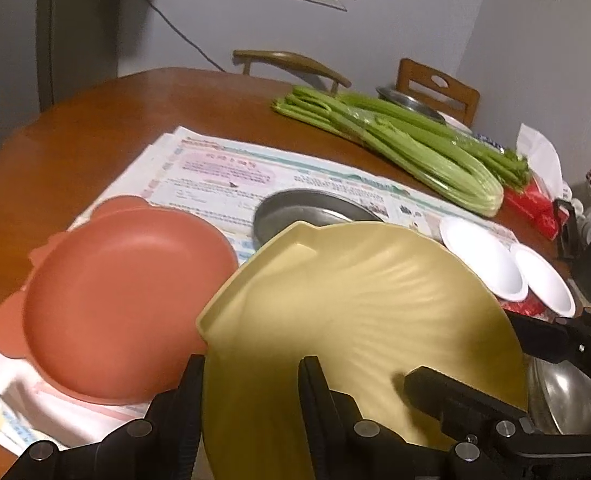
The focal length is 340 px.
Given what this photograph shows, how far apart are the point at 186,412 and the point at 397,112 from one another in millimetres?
624

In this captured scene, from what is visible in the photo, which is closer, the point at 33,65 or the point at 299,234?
the point at 299,234

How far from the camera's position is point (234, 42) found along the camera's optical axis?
3.997 feet

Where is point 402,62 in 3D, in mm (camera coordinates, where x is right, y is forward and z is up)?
(436, 1152, 707)

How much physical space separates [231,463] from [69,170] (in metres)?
0.335

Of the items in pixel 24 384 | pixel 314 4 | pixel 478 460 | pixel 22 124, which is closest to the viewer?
pixel 478 460

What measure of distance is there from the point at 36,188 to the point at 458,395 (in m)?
0.373

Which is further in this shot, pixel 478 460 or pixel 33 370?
pixel 33 370

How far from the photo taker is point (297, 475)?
98 millimetres

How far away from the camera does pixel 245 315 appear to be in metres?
0.133

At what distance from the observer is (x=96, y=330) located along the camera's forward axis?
175mm

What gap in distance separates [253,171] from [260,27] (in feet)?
3.798

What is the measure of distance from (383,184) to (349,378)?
34.2 cm

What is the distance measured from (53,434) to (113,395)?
4.5 centimetres

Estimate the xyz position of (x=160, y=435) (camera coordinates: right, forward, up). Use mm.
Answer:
(-33, 69, -49)

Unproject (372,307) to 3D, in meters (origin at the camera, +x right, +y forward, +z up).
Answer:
(0.037, 0.156, -0.031)

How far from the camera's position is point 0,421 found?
0.100 metres

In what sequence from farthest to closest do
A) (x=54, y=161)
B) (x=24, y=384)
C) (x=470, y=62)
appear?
(x=470, y=62), (x=54, y=161), (x=24, y=384)

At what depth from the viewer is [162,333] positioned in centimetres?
18.8

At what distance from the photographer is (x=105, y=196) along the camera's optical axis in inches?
10.84

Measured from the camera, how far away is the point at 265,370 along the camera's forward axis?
0.123 meters

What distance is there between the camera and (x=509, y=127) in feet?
3.570

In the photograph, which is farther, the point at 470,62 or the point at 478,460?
the point at 470,62
